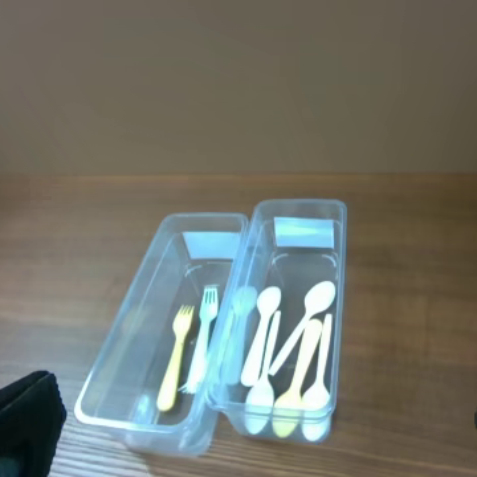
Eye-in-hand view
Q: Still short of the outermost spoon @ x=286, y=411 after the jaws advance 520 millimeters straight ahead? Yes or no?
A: No.
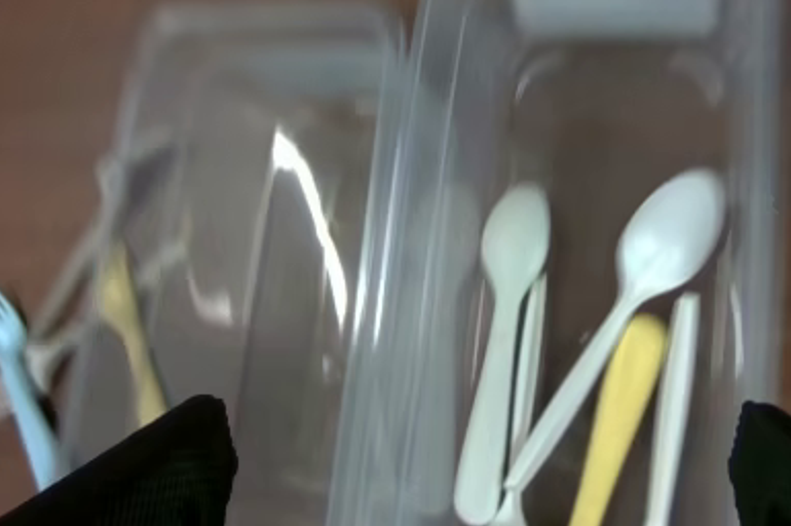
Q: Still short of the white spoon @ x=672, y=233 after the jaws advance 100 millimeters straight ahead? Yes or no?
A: Yes.
